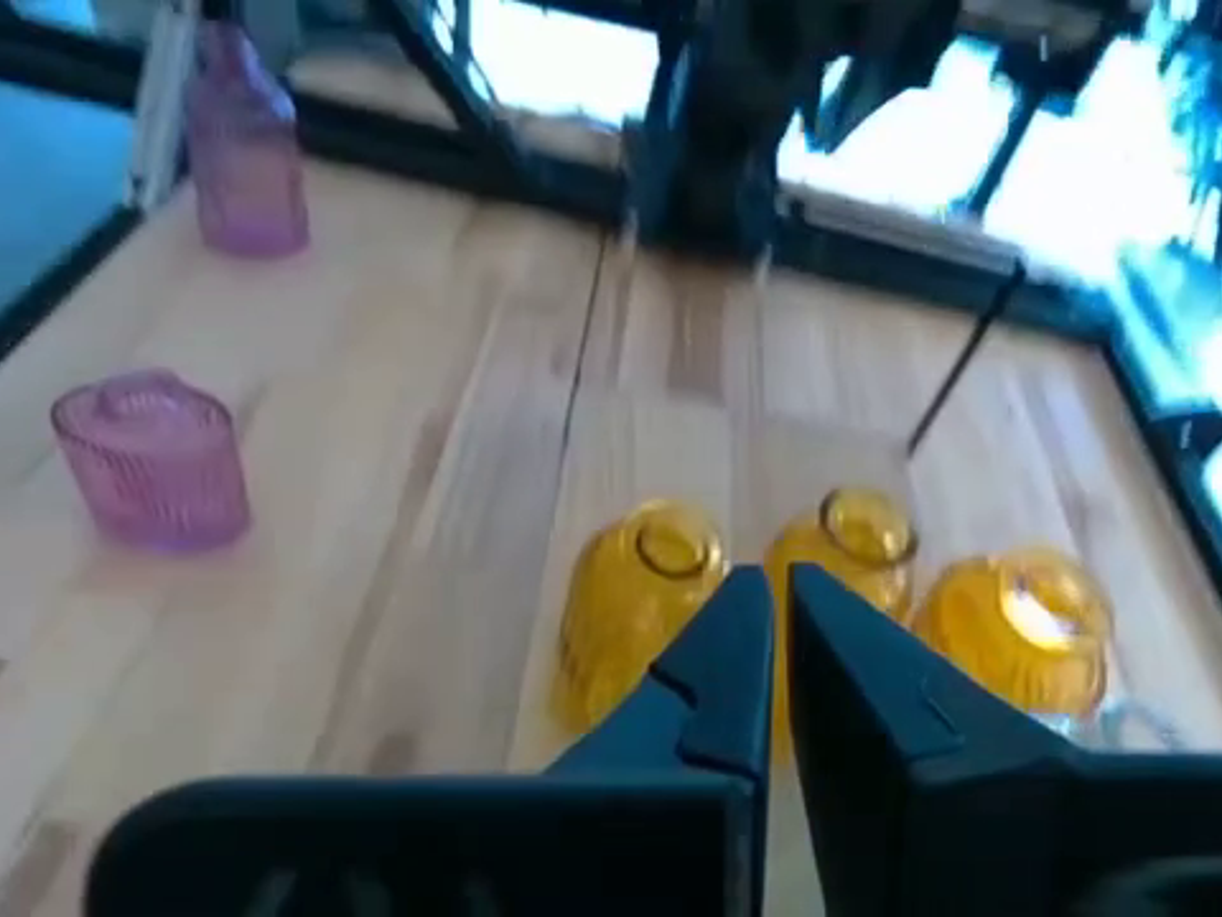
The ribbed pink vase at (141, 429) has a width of 69 millimetres.
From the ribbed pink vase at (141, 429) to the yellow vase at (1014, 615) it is 352 millimetres.
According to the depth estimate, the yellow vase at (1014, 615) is 296 millimetres from the camera.
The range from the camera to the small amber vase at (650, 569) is 269 millimetres.
